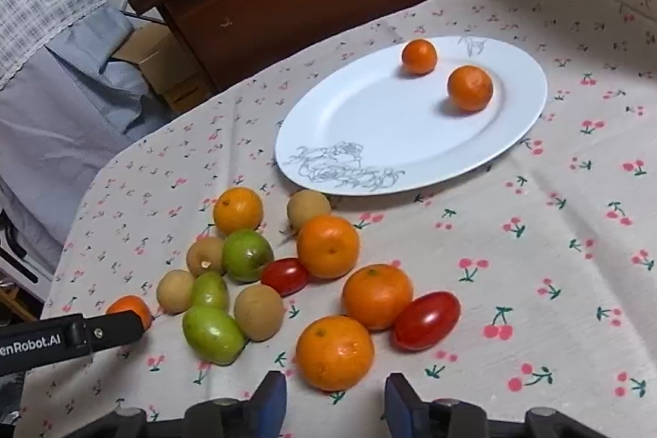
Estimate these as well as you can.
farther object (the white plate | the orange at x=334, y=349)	the white plate
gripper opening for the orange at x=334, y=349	34 millimeters
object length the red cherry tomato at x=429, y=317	33 millimeters
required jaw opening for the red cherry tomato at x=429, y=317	21 millimeters
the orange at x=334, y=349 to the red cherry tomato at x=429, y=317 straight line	42 millimeters
